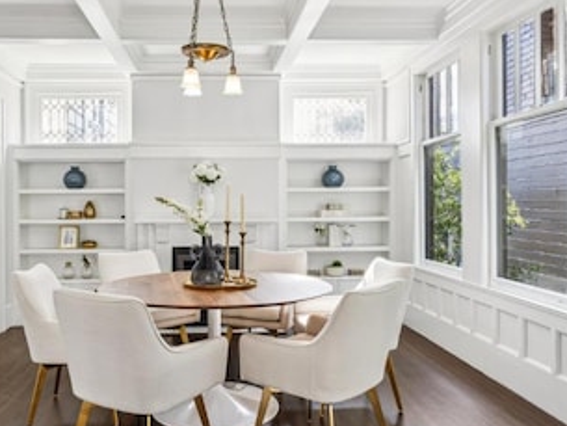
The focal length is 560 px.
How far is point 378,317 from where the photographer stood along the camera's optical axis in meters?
2.61

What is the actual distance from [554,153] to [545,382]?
1.34 metres

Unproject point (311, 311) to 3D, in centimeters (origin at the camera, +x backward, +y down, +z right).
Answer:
(-367, 64, 17)

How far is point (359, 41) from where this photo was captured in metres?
4.67

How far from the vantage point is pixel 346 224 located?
245 inches

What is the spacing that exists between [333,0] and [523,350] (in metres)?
2.80

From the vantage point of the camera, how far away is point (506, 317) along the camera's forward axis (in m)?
3.87

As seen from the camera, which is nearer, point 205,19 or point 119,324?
point 119,324

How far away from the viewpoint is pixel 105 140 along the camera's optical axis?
6.02 metres

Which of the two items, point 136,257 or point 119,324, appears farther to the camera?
point 136,257

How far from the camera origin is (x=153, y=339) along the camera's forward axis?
230cm

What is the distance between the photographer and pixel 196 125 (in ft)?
19.0

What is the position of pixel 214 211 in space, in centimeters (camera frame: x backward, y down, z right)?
(-585, -2, -74)

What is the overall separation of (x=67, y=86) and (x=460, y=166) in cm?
408

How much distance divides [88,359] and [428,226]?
3863 millimetres

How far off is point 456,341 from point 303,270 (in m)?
1.33

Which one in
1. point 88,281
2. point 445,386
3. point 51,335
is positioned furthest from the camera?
point 88,281

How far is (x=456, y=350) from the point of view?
15.1 feet

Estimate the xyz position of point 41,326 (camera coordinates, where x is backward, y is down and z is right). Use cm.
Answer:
(-293, 61, -131)

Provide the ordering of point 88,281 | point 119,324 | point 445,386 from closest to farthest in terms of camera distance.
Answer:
point 119,324 → point 445,386 → point 88,281

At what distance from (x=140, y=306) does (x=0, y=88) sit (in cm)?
402

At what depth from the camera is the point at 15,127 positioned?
5.63 m

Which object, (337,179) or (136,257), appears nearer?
(136,257)
